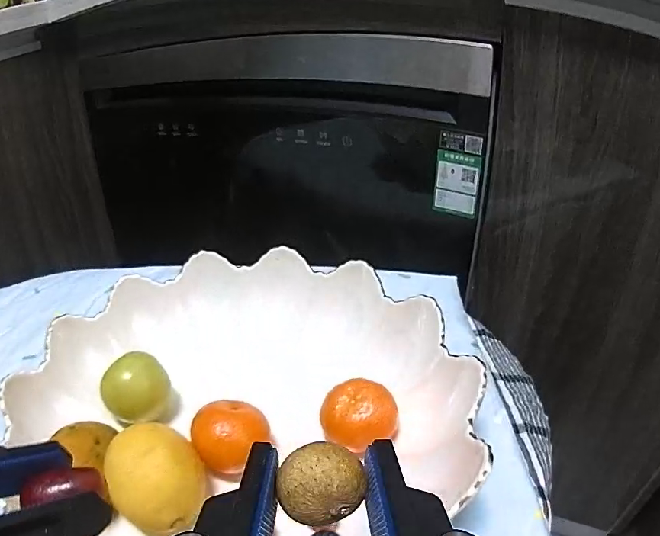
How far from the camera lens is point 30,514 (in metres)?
0.10

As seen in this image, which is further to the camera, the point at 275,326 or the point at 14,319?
the point at 14,319

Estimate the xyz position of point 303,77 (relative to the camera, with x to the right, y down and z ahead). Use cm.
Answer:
(-2.7, -20.2, 46.8)

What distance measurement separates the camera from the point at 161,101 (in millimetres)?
570

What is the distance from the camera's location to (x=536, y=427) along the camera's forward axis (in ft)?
0.94

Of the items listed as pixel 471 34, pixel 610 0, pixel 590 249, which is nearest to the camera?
pixel 610 0

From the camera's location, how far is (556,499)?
1.912 feet

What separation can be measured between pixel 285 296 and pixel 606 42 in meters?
0.35

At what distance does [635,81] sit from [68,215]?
79.7 centimetres

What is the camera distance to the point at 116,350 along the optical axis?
31.0cm

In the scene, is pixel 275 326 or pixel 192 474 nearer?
pixel 192 474

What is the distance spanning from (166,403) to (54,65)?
618 millimetres

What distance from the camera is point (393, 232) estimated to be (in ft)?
1.68

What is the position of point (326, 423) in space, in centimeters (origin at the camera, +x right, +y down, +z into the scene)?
(-0.2, 8.9, 26.0)

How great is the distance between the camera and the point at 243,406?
0.840ft

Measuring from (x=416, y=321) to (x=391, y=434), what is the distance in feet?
0.24

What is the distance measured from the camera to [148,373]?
0.901 ft

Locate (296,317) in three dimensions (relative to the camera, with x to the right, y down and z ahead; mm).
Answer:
(-24, 36, 342)

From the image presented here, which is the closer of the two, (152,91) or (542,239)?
(542,239)

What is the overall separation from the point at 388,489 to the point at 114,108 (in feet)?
2.22

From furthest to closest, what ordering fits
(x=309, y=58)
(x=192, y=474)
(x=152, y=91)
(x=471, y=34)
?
(x=152, y=91), (x=309, y=58), (x=471, y=34), (x=192, y=474)

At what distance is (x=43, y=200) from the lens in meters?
0.65

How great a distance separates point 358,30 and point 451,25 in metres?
0.09
